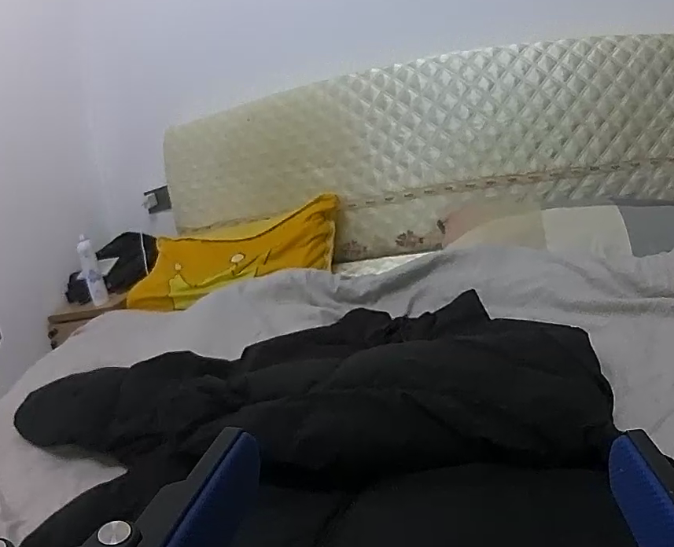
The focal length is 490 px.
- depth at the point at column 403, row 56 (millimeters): 1222
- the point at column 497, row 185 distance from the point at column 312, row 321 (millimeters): 653
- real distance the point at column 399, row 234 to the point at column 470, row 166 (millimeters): 262
